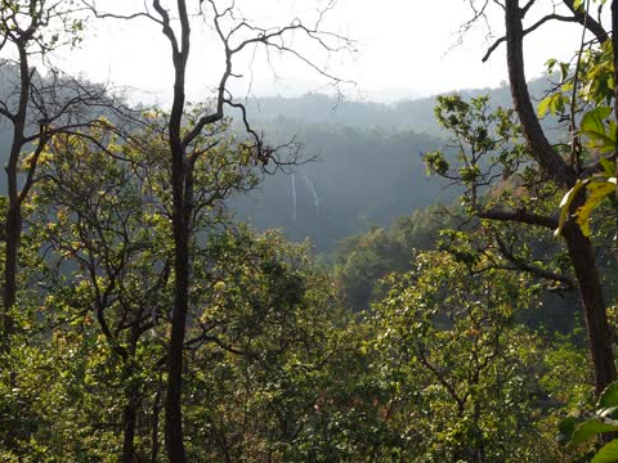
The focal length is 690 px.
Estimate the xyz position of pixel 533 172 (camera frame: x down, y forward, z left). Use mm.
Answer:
(-552, 6478, -2118)

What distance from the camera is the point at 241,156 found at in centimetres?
1159

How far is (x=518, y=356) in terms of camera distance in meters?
12.2

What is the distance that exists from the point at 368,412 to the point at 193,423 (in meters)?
3.20

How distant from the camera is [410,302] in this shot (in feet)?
35.1

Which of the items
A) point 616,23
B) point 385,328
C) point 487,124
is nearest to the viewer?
point 616,23

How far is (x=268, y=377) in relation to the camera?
1053 cm

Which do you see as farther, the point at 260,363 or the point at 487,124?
the point at 260,363

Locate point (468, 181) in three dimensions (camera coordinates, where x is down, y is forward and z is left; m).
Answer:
(-0.43, 5.99, -1.38)

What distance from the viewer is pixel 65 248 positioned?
1129cm

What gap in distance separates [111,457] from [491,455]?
536 cm

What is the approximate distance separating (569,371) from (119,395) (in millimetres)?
9934

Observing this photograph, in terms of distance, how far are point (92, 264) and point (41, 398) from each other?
4146 mm

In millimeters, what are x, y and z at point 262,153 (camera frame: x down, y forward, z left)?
(-954, 8502, 574)

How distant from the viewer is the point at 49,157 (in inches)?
479

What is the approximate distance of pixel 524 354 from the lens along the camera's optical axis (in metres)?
11.8

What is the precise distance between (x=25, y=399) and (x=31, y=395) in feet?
0.26

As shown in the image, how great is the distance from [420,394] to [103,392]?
4.91 meters

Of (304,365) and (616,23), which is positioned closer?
(616,23)

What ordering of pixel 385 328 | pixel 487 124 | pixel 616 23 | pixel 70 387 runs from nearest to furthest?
pixel 616 23 → pixel 487 124 → pixel 70 387 → pixel 385 328

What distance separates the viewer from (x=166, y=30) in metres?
7.43

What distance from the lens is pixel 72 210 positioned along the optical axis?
11.0 meters
